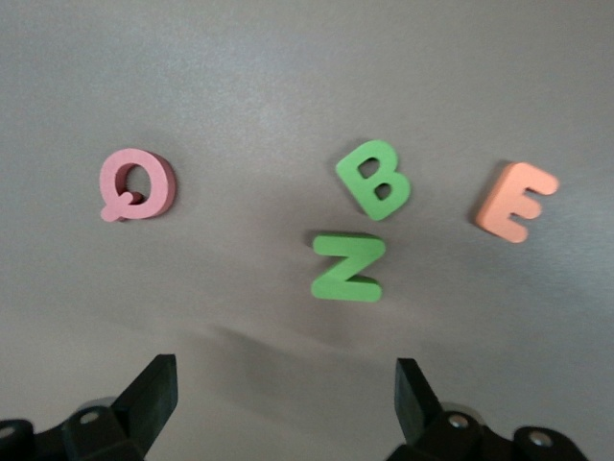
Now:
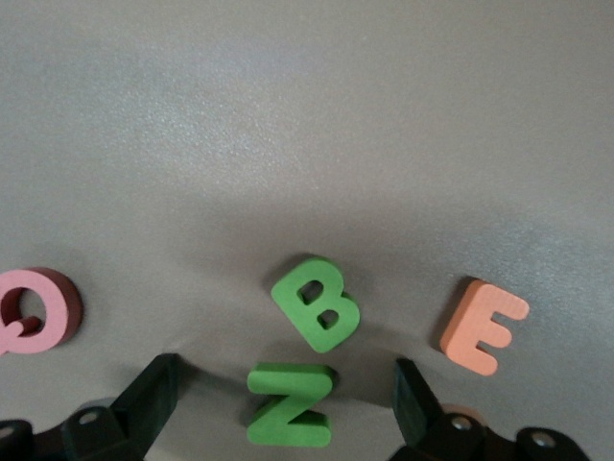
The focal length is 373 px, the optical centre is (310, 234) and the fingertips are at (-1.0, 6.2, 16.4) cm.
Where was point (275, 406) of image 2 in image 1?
[336, 266]
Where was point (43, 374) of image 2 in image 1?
[145, 240]
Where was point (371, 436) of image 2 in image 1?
[415, 297]
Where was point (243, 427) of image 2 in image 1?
[308, 284]
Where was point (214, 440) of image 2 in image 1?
[283, 296]
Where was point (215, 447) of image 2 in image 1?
[284, 301]
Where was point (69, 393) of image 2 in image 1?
[166, 257]
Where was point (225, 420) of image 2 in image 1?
[293, 279]
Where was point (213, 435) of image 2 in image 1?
[283, 292]
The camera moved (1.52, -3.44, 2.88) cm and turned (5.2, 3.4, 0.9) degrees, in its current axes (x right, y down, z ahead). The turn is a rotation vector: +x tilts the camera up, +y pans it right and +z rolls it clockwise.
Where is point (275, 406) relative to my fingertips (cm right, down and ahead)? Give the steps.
Same point in image 1: (336, 266)
Lens distortion: small
With the camera's turn undone = (336, 266) rotated by (-5.2, -3.4, -0.9) degrees = (315, 300)
Parallax in y = 300 − 406 = -106 px
Pixels from centre = 300 − 234 = 66 px
Depth = (focal length × move down − pixels from centre × move ahead) / parallax = (373 × (-3.44) − 66 × 2.88) / (-106) = (-1283.12 − 190.08) / (-106) = -1473.2 / (-106) = 13.9 cm
Right of the camera = (x − centre x) × depth / focal length = (275 − 310) × 13.9 / 373 = -1.3 cm
Down from the camera = (y − centre y) × depth / focal length = (406 − 234) × 13.9 / 373 = 6.4 cm
Offset = (right, down, depth) − fingertips = (-1.3, 6.4, 13.9) − (-1.0, 6.2, 16.4) = (-0.3, 0.2, -2.5) cm
Between the fingers? maybe
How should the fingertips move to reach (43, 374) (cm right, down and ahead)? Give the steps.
Same point in image 1: (145, 240)
Lens distortion: small
With the camera's turn undone = (145, 240) rotated by (-5.2, -3.4, -0.9) degrees = (117, 278)
Parallax in y = 278 − 374 = -96 px
Pixels from centre = 278 − 234 = 44 px
Depth = (focal length × move down − pixels from centre × move ahead) / parallax = (373 × (-3.44) − 44 × 2.88) / (-96) = (-1283.12 − 126.72) / (-96) = -1409.84 / (-96) = 14.7 cm
Right of the camera = (x − centre x) × depth / focal length = (43 − 310) × 14.7 / 373 = -10.5 cm
Down from the camera = (y − centre y) × depth / focal length = (374 − 234) × 14.7 / 373 = 5.5 cm
Offset = (right, down, depth) − fingertips = (-10.5, 5.5, 14.7) − (-1.0, 6.2, 16.4) = (-9.5, -0.7, -1.7) cm
Between the fingers? no
